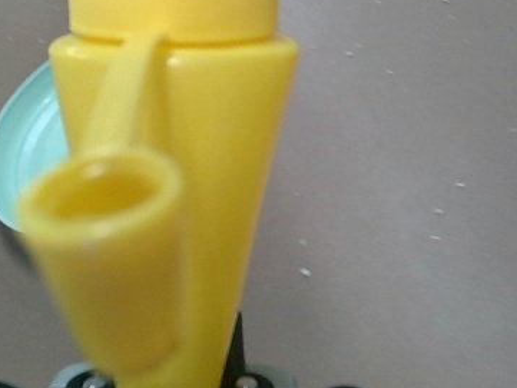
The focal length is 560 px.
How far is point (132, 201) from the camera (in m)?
0.075
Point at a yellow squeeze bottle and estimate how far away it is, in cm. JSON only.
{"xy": [174, 65], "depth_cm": 7.9}
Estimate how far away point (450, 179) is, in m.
0.299
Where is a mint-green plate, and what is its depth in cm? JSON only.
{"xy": [25, 146], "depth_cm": 42.2}
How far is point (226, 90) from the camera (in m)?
0.081
